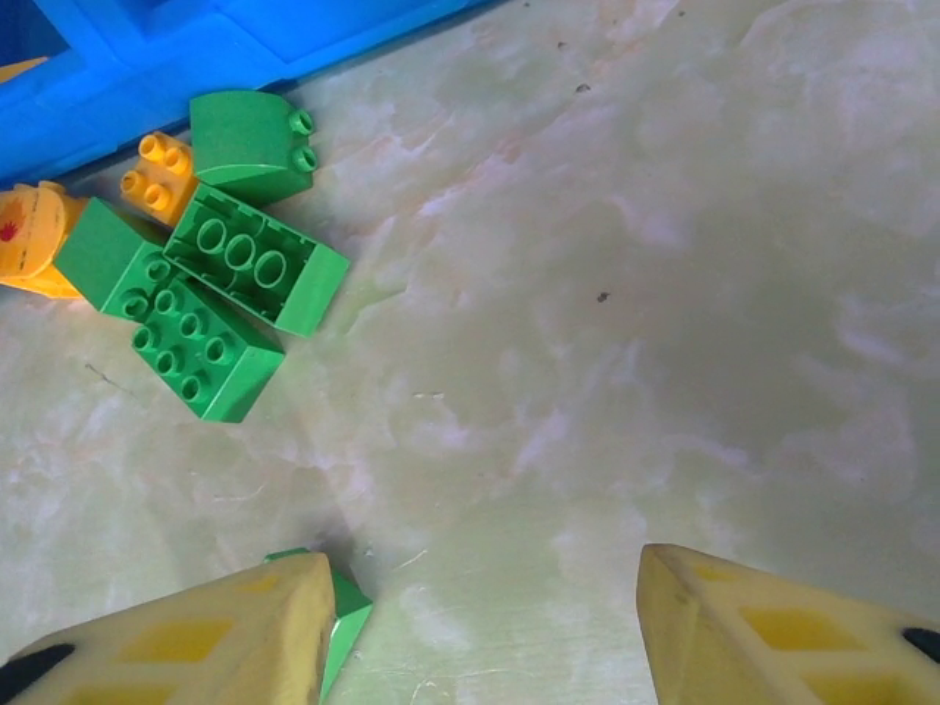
Which direction, right or left, takes the gripper farther from the green lego at (243, 253)?
(1) left (2) right
-> (2)
Would the green brick at (194, 341) come within reach after the fingertips travel 10 cm straight toward it?
(1) No (2) Yes
-> (1)
